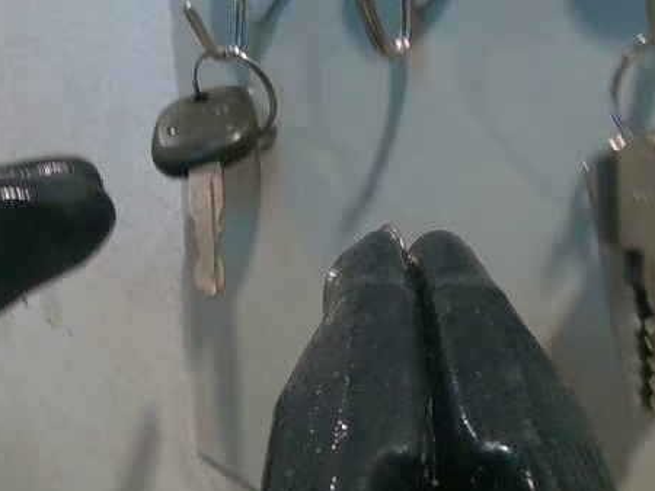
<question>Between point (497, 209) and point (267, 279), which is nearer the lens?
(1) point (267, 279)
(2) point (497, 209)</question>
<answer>2</answer>
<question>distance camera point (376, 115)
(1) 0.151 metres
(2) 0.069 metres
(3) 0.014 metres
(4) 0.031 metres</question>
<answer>1</answer>
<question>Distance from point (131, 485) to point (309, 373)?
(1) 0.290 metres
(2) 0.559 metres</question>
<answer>1</answer>
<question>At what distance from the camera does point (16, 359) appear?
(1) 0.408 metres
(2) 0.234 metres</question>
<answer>1</answer>
